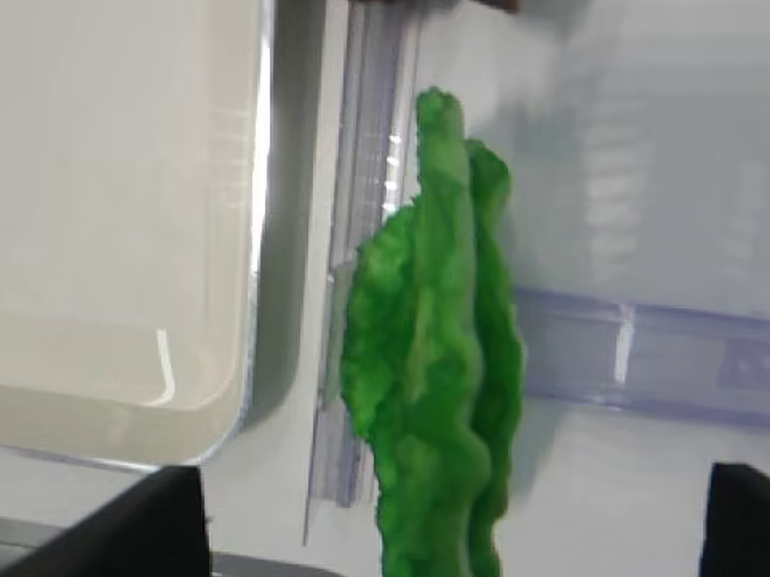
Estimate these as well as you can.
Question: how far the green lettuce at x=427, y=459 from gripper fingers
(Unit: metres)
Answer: 0.010 metres

